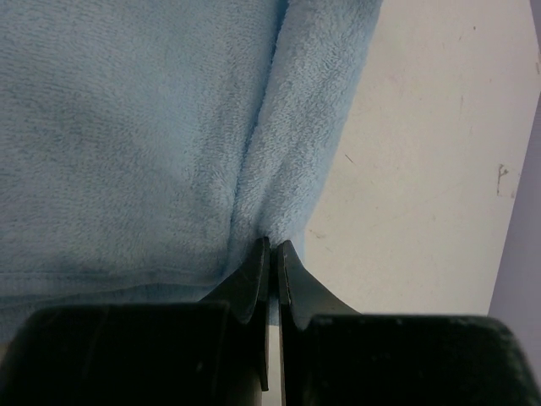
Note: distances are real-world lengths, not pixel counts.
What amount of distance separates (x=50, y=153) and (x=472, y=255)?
0.445 metres

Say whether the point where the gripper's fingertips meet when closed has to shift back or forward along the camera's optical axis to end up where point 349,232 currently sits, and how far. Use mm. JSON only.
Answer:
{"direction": "forward", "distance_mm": 88}

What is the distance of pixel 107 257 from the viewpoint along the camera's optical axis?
12.2 centimetres

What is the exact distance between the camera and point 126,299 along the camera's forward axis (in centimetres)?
13.2

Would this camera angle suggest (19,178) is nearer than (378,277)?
Yes

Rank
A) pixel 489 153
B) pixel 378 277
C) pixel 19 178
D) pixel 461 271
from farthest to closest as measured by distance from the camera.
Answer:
1. pixel 489 153
2. pixel 461 271
3. pixel 378 277
4. pixel 19 178

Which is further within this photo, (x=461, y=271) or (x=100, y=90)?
(x=461, y=271)

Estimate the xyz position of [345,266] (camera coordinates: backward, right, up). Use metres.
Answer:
(-0.238, 0.049, -0.042)

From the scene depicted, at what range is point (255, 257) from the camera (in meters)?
0.119

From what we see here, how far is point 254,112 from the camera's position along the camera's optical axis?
15.8 cm

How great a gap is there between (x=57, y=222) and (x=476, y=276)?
0.467 m

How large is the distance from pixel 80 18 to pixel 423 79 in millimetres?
270

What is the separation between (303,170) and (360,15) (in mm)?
77

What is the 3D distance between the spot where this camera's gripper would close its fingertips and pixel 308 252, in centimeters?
6.5

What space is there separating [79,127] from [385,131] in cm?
21.3

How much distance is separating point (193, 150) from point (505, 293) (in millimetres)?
561

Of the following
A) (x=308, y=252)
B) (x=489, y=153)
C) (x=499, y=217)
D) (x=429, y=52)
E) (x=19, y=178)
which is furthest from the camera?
(x=499, y=217)

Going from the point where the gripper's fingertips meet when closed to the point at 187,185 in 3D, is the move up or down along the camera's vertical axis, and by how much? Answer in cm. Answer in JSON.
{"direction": "up", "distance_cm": 2.8}

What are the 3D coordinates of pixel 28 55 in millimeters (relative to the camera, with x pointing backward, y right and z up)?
(-103, -78, 48)

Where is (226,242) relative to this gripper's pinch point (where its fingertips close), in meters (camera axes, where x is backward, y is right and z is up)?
(-0.004, -0.022, 0.002)

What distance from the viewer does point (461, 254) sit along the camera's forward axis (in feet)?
1.269

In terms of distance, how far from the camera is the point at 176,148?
0.455 feet

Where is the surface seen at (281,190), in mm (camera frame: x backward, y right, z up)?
(-153, 2, 8)

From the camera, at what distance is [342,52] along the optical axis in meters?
0.155

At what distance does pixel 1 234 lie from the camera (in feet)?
0.334

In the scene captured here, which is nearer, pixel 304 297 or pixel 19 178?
pixel 304 297

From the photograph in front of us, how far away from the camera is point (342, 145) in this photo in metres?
0.224
